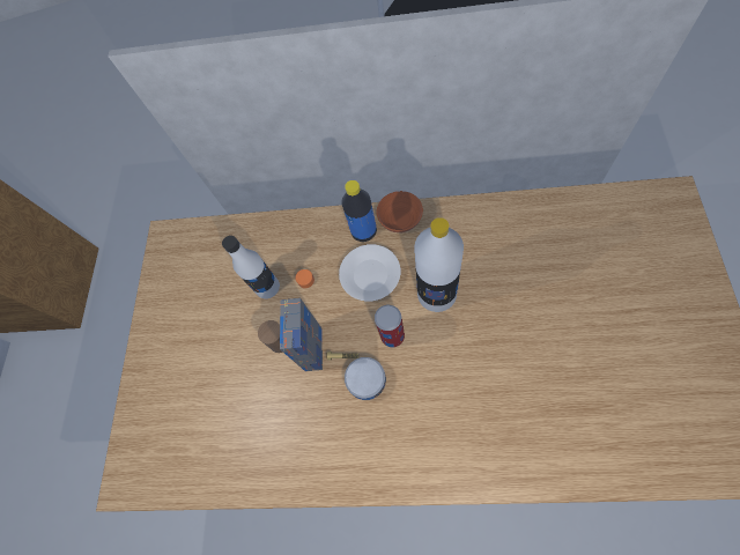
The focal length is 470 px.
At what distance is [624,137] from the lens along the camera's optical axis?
142.4 cm

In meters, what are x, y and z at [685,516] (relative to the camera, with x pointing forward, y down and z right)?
(1.526, 0.780, 1.029)

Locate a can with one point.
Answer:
(364, 378)

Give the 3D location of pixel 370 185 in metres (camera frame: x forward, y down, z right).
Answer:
(1.628, -0.320, 0.002)

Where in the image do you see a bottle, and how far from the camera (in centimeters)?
(251, 268), 96.6 centimeters

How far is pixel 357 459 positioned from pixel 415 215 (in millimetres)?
565

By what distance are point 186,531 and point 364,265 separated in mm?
1284

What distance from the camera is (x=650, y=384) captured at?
928 mm

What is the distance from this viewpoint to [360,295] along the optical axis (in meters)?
1.059

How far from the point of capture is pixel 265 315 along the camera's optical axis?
108.3cm

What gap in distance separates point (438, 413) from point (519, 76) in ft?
2.838

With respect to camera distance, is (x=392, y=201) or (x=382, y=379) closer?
(x=382, y=379)

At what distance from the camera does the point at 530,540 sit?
1.549m

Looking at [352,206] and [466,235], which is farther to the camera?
[466,235]

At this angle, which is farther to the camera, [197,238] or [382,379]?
[197,238]

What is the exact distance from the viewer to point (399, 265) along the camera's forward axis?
3.512 feet

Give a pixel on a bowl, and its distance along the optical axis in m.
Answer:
(399, 212), 1.145 m

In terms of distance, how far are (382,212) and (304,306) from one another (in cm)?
34.9

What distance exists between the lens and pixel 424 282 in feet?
2.976

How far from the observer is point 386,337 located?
94.2 cm
